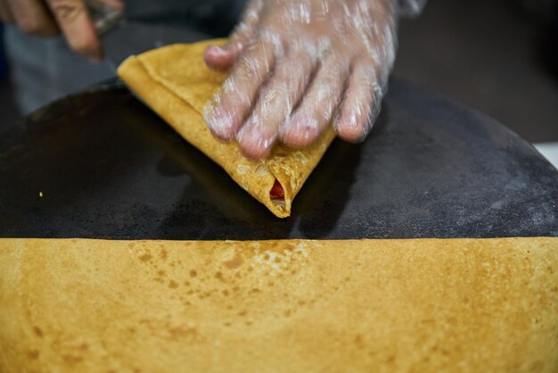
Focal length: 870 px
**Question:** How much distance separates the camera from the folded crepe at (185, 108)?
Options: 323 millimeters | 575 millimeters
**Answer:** 575 millimeters

